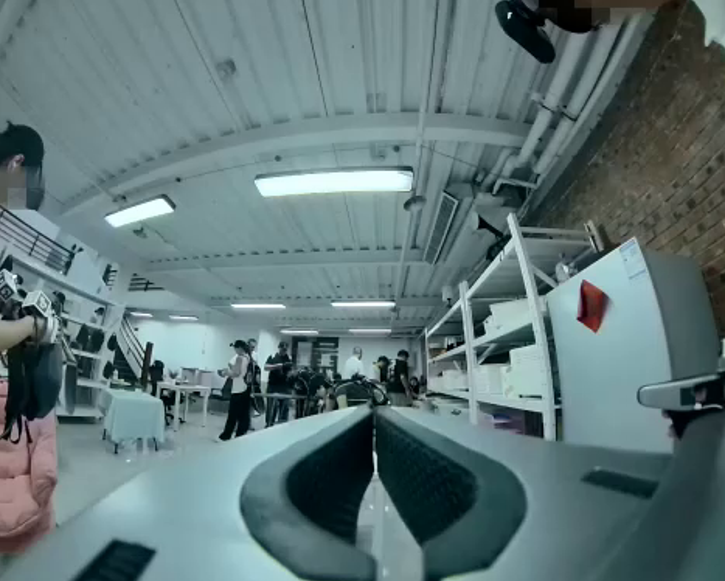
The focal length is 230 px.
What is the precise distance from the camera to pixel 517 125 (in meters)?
1.371

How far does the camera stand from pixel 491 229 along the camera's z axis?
5.991 ft

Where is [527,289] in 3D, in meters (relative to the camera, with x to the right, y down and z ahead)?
(0.820, -0.003, 1.025)

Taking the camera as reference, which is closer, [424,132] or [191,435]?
[424,132]

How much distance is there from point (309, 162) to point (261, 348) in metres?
4.075

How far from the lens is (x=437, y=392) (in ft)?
10.639

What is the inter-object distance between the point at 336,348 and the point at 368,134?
4.553m

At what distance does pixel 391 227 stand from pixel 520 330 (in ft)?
6.746

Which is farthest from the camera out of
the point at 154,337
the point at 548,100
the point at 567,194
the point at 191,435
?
the point at 154,337

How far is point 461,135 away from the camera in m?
1.412

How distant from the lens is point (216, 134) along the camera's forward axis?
159.5 centimetres

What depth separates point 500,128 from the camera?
1361 mm

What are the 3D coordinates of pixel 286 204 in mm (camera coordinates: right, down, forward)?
(-856, -966, 2488)

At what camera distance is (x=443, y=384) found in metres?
2.697

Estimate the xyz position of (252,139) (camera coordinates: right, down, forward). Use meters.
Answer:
(-0.845, -1.150, 1.518)

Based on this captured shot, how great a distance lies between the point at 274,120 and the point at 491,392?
8.563ft

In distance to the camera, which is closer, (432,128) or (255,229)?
(432,128)

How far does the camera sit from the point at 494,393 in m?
1.462

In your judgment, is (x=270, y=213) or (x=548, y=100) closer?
(x=548, y=100)

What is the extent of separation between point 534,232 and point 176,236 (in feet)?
14.123

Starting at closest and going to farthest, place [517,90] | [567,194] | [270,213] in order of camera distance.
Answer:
[517,90], [567,194], [270,213]

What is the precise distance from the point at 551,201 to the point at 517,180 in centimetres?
37.9

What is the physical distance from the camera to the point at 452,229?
2.404m
